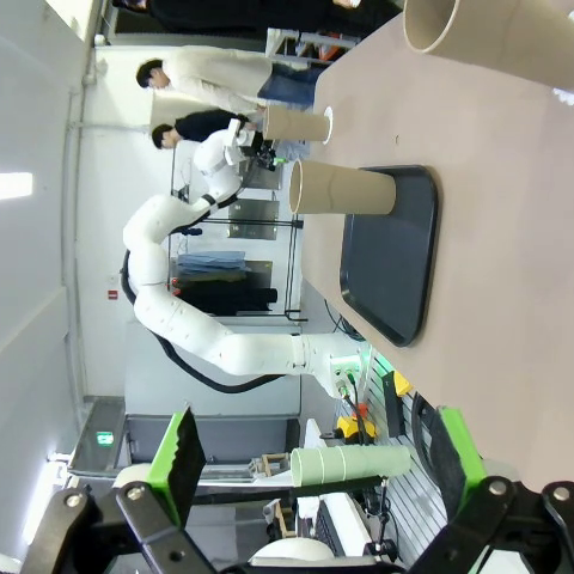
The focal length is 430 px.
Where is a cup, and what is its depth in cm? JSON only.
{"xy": [322, 188], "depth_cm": 62.3}
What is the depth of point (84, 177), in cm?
383.3
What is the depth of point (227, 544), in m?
3.717
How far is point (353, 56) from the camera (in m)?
0.863
